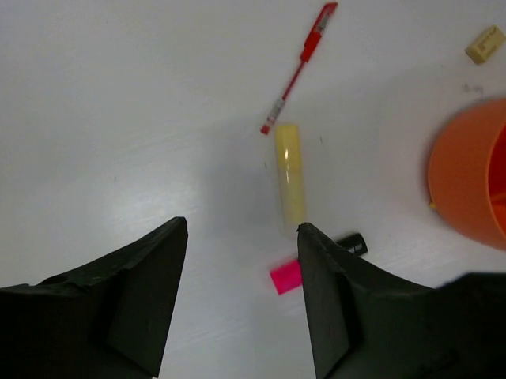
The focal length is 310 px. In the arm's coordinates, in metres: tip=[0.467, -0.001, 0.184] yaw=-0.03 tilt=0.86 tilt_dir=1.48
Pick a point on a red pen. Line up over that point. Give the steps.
Red pen: pixel (313, 39)
Going straight down, the gripper lands at: (235, 204)
Offset right in the picture: about 0.076 m
Offset up in the picture: about 0.166 m
Picture right, in the arm's axes = (cos(yaw), sin(yaw)) = (cos(-0.03), sin(-0.03)) = (1.000, -0.030)
Picture up, in the arm's axes = (-sin(yaw), cos(yaw)) = (0.030, 1.000)
Move = offset right * picture right + offset up * picture up = 0.076 * (1.000, -0.030) + 0.166 * (0.030, 1.000) = (0.081, 0.164) m
New position = tip + move = (0.467, -0.001) + (0.081, 0.164) = (0.548, 0.163) m
Length of the move = sqrt(0.081^2 + 0.164^2) = 0.183 m
Lined up already (within 0.02 m)? 0.183 >= 0.02, so no
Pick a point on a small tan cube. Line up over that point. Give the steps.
Small tan cube: pixel (487, 43)
Going straight down, the gripper lands at: (235, 204)
Offset right in the picture: about 0.256 m
Offset up in the picture: about 0.168 m
Picture right, in the arm's axes = (cos(yaw), sin(yaw)) = (cos(-0.03), sin(-0.03)) = (1.000, -0.030)
Picture up, in the arm's axes = (-sin(yaw), cos(yaw)) = (0.030, 1.000)
Move = offset right * picture right + offset up * picture up = 0.256 * (1.000, -0.030) + 0.168 * (0.030, 1.000) = (0.261, 0.160) m
New position = tip + move = (0.467, -0.001) + (0.261, 0.160) = (0.728, 0.159) m
Length of the move = sqrt(0.261^2 + 0.160^2) = 0.306 m
Lined up already (within 0.02 m)? 0.306 >= 0.02, so no
